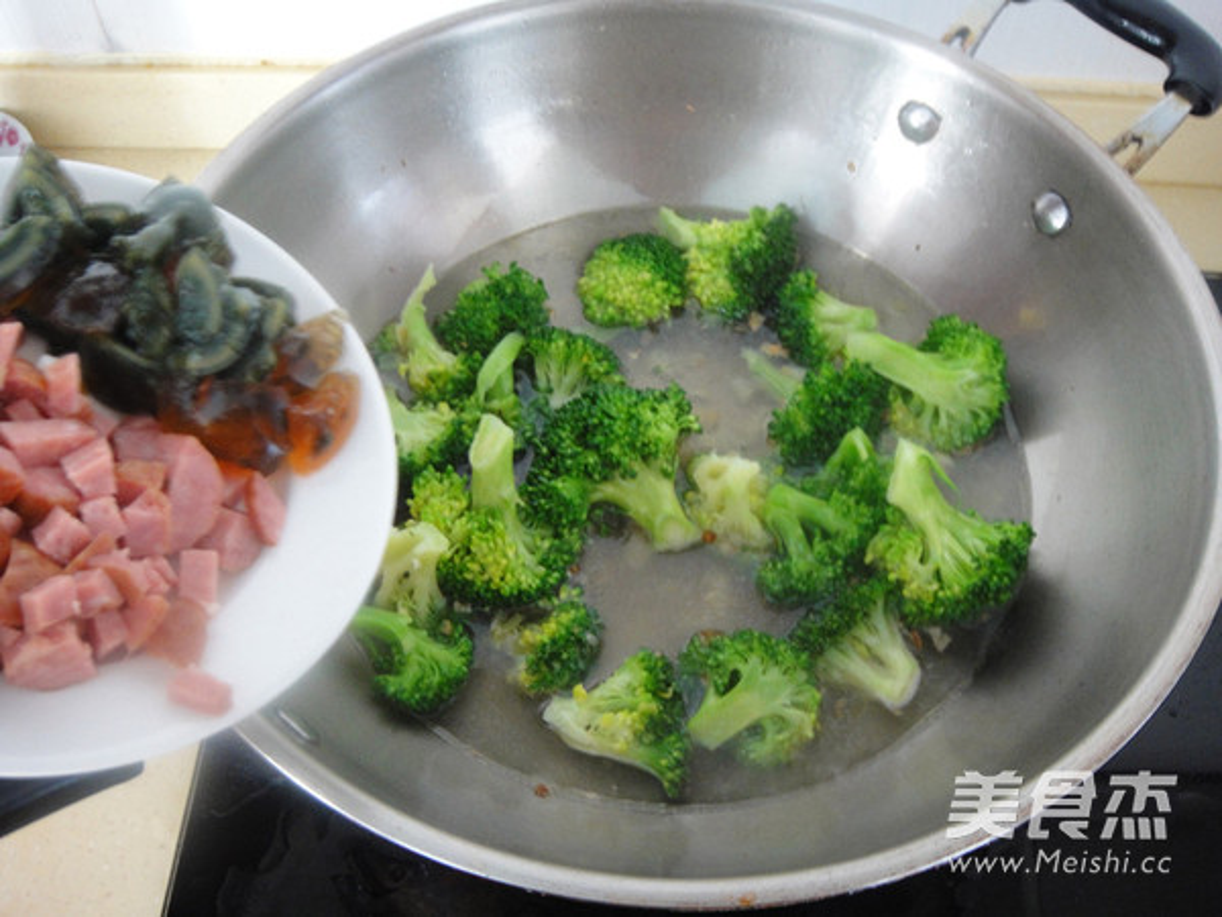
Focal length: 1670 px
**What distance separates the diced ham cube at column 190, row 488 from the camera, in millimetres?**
~417 millimetres

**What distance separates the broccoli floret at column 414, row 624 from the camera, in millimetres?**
~484 millimetres

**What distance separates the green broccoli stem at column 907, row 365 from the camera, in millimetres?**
~530 millimetres

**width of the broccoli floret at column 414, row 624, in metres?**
~0.032 metres

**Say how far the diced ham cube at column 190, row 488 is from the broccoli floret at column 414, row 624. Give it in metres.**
~0.092 metres

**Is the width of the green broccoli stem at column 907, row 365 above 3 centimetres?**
no

